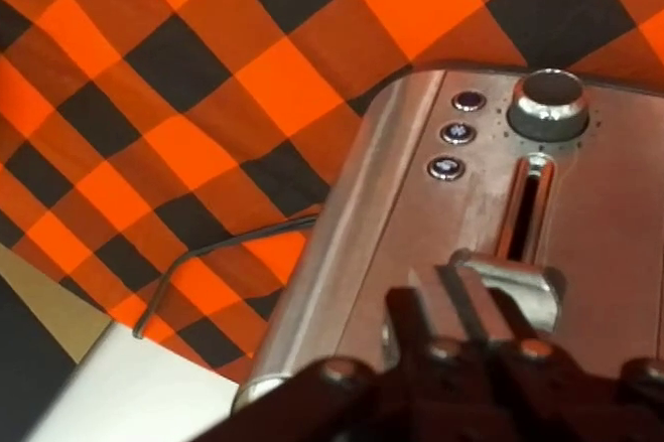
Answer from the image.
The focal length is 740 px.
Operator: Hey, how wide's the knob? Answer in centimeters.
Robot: around 2.6cm
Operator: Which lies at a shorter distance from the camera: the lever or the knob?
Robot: the lever
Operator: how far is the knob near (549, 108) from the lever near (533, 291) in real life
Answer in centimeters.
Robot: around 8.1cm
